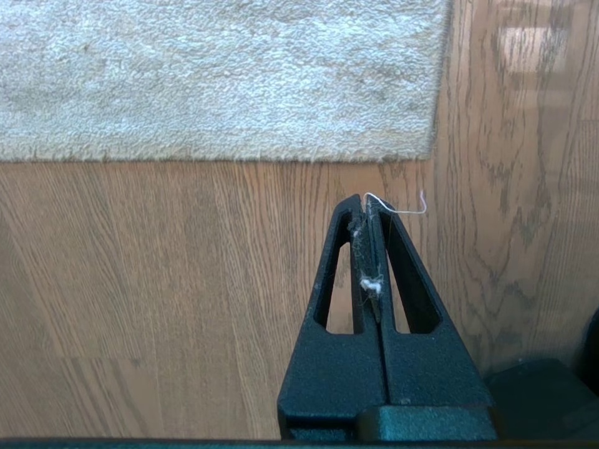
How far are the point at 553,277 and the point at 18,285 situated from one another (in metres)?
0.675

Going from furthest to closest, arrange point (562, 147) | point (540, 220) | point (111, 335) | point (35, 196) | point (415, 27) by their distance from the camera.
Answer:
point (111, 335), point (35, 196), point (540, 220), point (562, 147), point (415, 27)

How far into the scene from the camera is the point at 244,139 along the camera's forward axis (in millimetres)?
420

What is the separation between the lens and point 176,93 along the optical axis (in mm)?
413

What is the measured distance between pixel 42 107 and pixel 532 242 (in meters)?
0.554

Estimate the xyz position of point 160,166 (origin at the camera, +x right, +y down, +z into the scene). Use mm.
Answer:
(-152, -64, 457)

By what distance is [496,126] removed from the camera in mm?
402

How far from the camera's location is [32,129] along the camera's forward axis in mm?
451

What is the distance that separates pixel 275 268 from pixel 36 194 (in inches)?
11.43

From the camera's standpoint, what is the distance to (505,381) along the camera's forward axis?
0.482m

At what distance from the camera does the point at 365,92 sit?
38.7 centimetres

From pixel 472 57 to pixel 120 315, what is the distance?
521 millimetres

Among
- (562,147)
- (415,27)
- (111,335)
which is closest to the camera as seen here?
(415,27)

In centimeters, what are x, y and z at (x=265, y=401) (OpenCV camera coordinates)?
(-4.8, 25.6, 58.6)

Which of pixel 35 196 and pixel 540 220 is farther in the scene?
pixel 35 196

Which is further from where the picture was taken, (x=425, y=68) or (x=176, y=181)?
(x=176, y=181)

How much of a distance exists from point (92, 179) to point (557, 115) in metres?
0.506

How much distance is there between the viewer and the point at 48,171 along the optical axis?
1.566 feet

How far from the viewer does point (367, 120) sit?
1.295ft

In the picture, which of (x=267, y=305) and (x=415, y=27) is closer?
(x=415, y=27)

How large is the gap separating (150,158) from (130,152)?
21 mm

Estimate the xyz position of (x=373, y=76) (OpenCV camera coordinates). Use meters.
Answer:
(0.071, -0.141, 0.380)

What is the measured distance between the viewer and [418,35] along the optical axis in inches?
14.35
